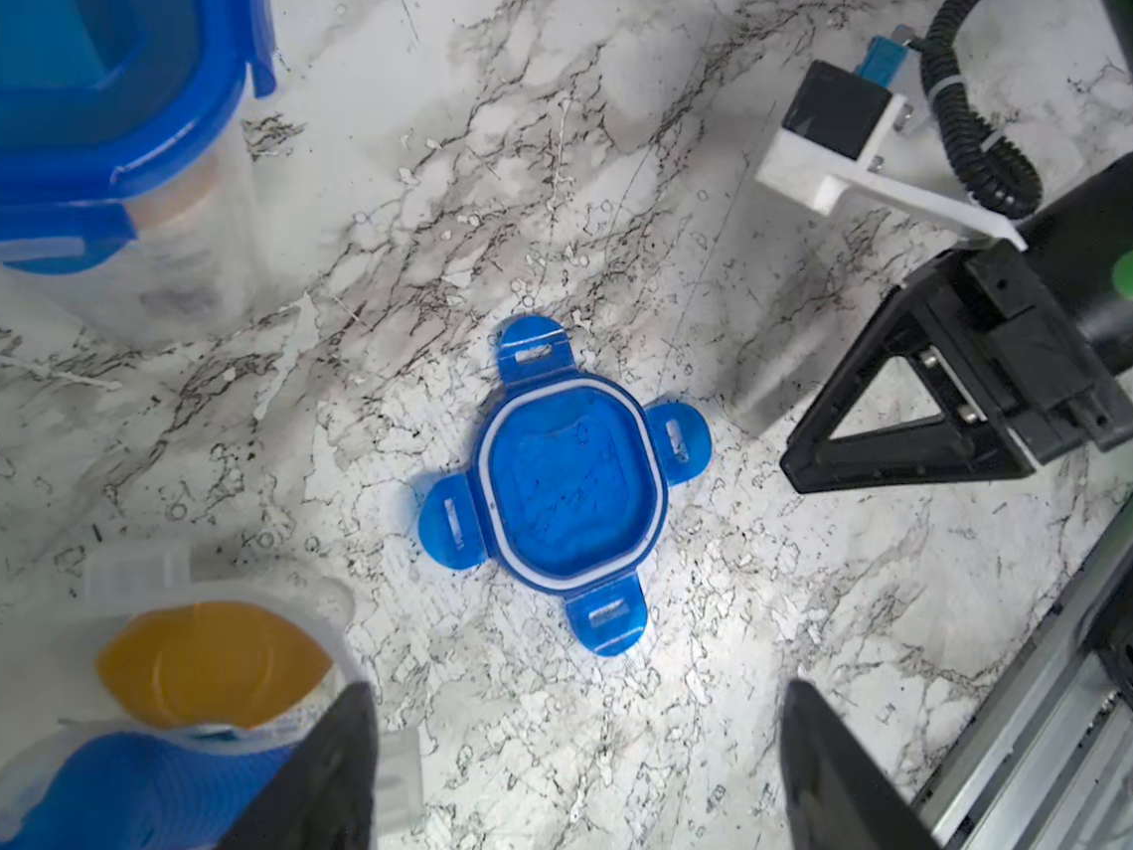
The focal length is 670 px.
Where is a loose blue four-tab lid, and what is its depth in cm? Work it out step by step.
Position in the image: (565, 492)
Edge pixels: (515, 578), (625, 389)
Size in pixels = sqrt((625 - 515)^2 + (578 - 389)^2) = 219 px
True size ≈ 8.4 cm
Depth = focal length * true size / size in pixels = 670 * 8.4 / 219 = 25.7 cm
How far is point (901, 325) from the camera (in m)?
0.222
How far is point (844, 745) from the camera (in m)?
0.076
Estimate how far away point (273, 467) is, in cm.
23.9
